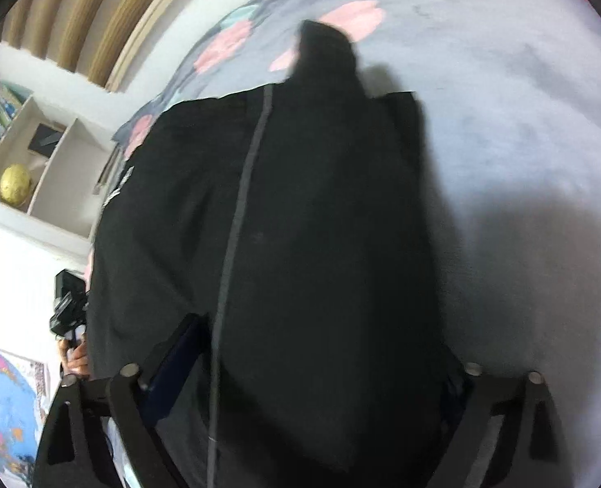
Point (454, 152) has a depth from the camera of 10.1 cm.
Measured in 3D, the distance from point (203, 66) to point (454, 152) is 67.3 cm.
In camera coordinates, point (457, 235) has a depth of 9.2 cm.
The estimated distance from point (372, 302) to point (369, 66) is 17.5 cm.
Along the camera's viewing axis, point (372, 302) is 8.2 cm out.
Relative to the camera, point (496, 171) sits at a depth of 8.4 cm.
